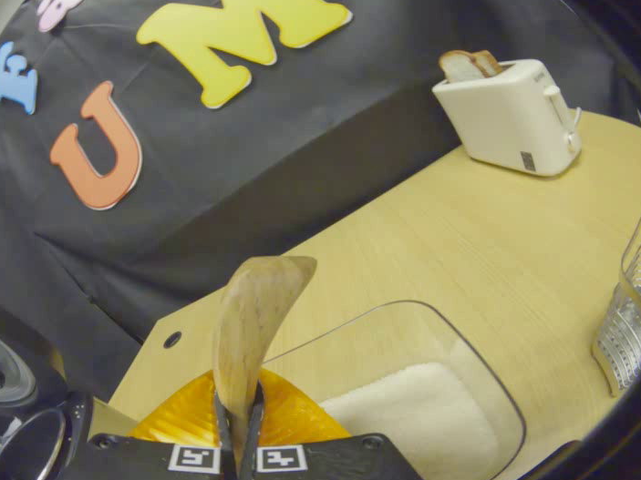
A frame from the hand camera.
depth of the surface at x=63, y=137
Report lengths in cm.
~53.8cm
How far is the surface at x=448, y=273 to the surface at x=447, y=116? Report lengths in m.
~0.389m
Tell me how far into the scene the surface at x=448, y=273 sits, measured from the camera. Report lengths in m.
~0.355m
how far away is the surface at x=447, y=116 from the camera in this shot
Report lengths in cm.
~53.4cm
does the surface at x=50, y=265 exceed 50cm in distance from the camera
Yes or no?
yes
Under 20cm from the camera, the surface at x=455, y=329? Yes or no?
no
